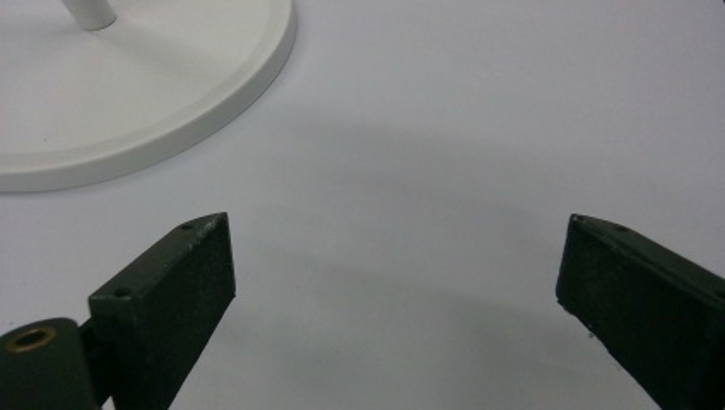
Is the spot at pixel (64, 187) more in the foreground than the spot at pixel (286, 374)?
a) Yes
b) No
b) No
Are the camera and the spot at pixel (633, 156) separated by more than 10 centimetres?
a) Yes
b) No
a) Yes
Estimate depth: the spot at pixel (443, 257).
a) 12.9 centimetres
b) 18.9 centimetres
a) 12.9 centimetres
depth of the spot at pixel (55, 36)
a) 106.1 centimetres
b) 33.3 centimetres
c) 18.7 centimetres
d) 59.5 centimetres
c) 18.7 centimetres
